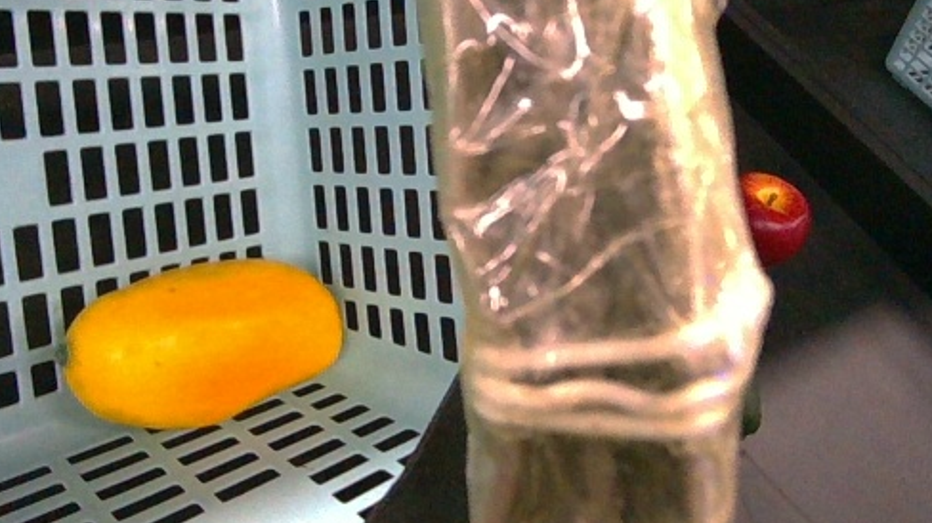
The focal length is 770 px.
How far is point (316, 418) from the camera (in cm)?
30.9
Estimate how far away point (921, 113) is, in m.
1.058
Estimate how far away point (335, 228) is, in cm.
35.2
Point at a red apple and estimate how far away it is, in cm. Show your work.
Location: (776, 209)
Opposite edges: (770, 173), (789, 259)
Span in the image = sqrt((789 - 770)^2 + (259 - 173)^2) = 88 px
Actual span: about 8.2 cm
Distance = focal length * actual span / span in the image = 770 * 8.2 / 88 = 71.7 cm
